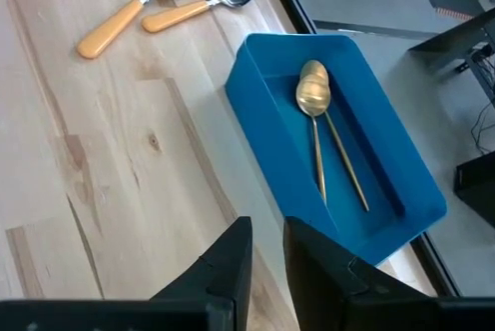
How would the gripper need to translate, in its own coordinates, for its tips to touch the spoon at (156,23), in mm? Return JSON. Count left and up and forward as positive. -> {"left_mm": 106, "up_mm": 88, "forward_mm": 292}
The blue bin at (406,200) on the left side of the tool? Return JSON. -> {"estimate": false}
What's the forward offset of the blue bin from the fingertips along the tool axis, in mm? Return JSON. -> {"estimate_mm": 282}
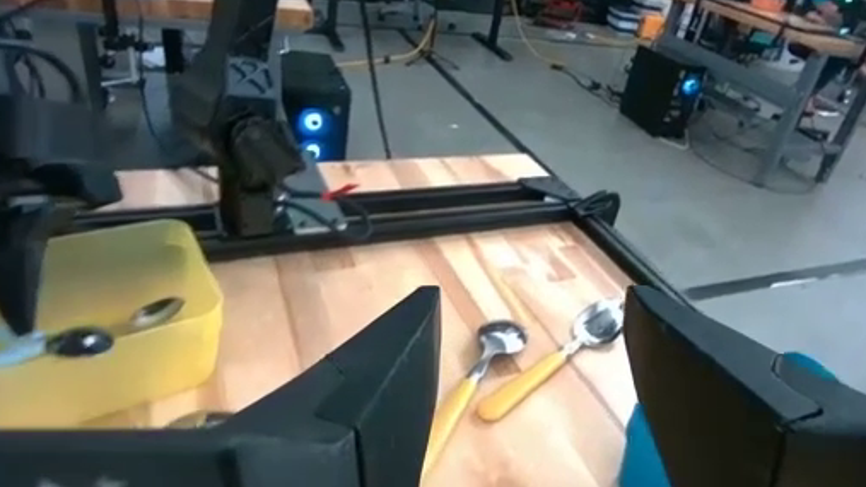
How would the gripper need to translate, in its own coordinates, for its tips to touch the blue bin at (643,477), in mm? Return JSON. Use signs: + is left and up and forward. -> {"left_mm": -84, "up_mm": -220, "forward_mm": 174}
